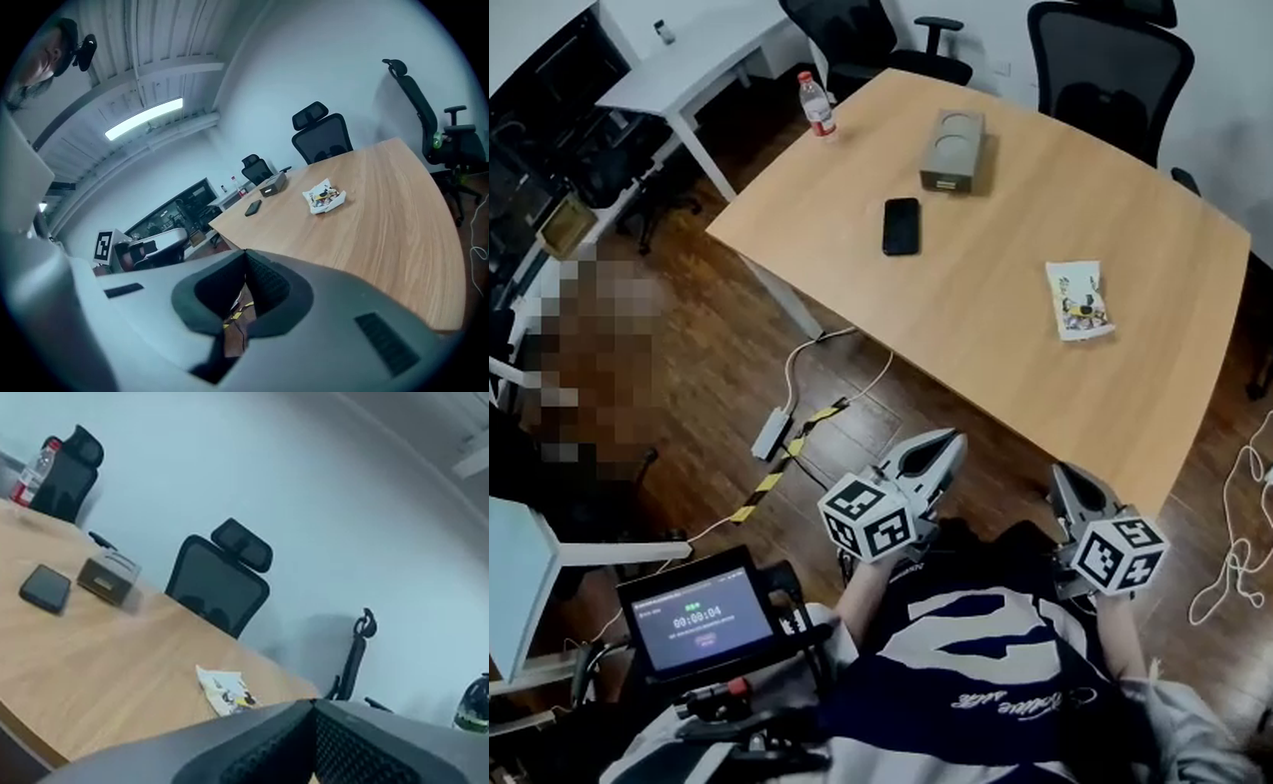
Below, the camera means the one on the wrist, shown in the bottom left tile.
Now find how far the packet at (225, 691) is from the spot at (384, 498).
Just about 190.2 centimeters.
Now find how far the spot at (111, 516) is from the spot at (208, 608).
Just about 113.8 centimeters.
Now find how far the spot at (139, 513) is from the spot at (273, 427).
Just about 117.5 centimeters.
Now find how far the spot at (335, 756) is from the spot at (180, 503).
Just about 189.5 centimeters.
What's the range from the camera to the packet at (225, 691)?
45.6 centimeters.
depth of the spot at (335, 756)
8.4 centimeters.
